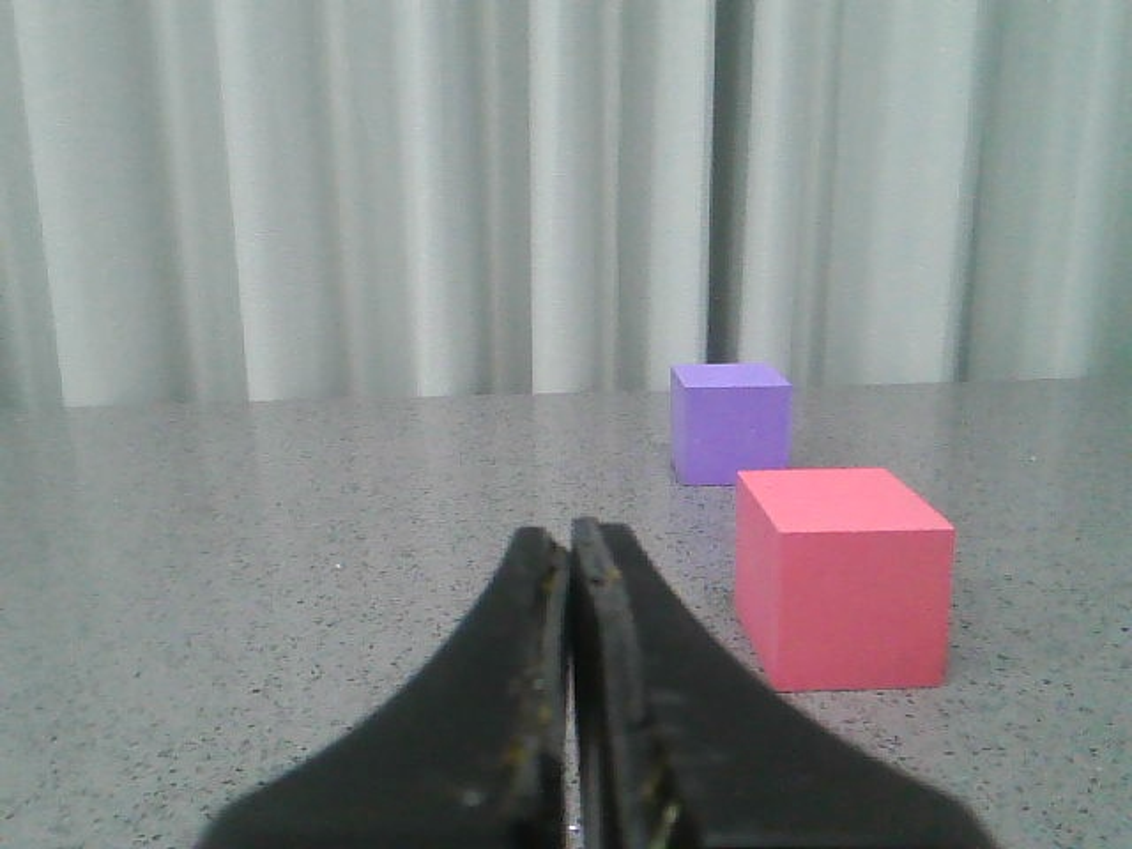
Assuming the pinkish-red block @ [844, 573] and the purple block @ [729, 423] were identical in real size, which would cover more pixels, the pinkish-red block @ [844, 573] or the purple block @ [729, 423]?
the pinkish-red block
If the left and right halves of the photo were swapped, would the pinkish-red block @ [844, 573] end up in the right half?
no
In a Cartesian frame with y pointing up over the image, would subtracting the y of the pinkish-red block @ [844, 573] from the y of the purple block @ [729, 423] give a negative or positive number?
positive
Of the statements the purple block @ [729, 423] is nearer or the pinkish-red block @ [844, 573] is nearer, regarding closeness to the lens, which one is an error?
the purple block is nearer
